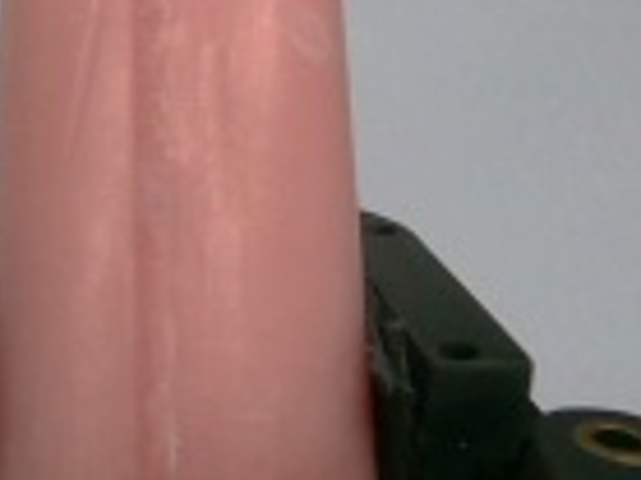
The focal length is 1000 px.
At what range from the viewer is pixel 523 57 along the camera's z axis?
0.276 metres

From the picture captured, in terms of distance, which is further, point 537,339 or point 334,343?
point 537,339

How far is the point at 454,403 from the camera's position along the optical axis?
0.082 meters

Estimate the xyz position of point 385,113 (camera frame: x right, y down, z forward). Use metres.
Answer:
(0.014, -0.030, 0.252)

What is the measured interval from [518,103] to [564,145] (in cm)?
1.5

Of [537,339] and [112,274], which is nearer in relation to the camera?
[112,274]

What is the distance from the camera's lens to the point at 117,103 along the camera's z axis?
0.283ft

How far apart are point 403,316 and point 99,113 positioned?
32 millimetres

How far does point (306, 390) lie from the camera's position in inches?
3.27

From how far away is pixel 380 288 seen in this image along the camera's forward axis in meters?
0.096

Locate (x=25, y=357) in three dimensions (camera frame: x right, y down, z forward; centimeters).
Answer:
(-2.4, 1.0, 8.0)

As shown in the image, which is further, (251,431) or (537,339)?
(537,339)

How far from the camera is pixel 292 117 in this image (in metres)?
0.092

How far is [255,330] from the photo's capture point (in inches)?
3.26

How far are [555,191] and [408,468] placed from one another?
18.5cm

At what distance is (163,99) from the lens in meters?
0.087

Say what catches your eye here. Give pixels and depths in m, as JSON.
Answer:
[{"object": "pink rounded bar", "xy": [168, 219], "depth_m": 0.084}]

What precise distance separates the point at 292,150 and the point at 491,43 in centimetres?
19.3
